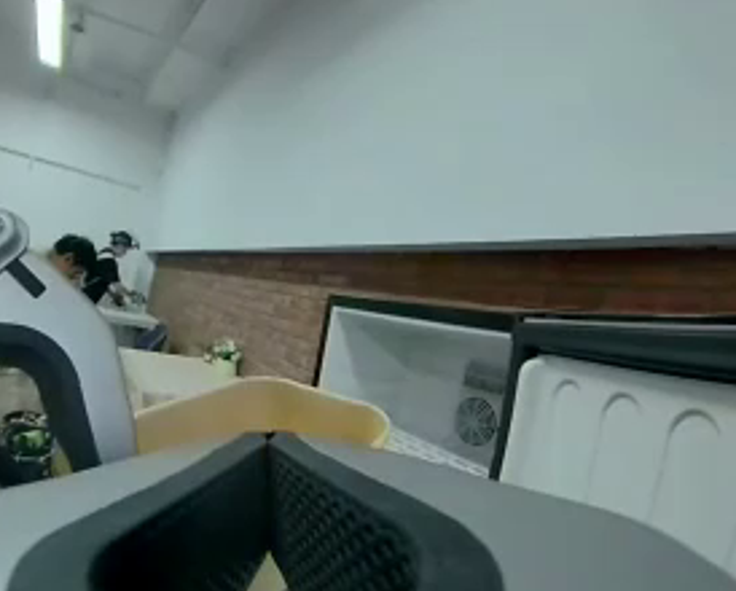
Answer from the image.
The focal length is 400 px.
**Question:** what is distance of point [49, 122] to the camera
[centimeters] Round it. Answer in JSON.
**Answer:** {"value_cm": 317}

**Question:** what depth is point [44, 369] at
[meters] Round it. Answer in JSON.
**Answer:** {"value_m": 0.12}

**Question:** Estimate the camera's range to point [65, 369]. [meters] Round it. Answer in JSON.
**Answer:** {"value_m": 0.12}

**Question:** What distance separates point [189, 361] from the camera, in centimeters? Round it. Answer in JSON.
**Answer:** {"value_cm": 210}

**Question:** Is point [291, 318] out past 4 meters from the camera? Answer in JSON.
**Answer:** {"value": false}

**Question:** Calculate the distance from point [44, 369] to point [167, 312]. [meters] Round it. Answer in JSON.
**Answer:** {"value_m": 3.62}

